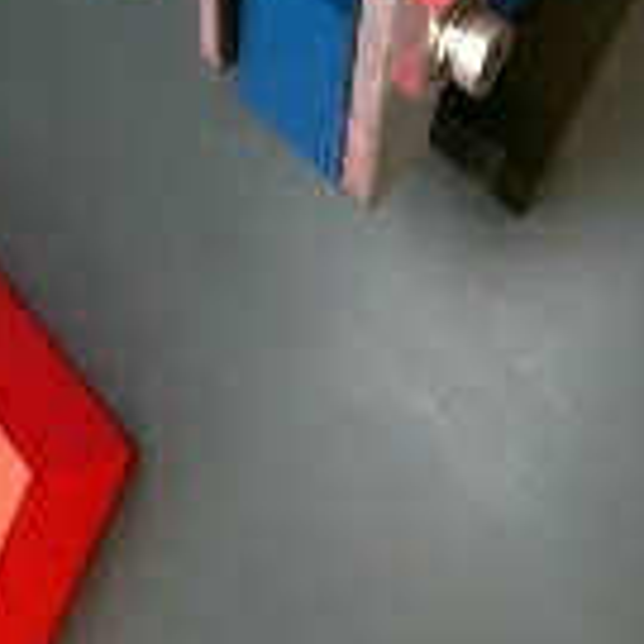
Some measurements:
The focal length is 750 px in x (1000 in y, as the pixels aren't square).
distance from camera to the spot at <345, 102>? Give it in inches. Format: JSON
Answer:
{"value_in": 5.6}
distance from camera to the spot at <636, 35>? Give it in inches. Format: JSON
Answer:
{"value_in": 7.9}
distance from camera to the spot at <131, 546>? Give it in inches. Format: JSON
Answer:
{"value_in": 10.3}
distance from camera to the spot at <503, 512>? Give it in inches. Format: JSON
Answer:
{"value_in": 8.4}
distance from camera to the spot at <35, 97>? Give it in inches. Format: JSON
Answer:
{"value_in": 11.1}
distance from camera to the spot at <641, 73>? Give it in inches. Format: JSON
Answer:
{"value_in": 7.9}
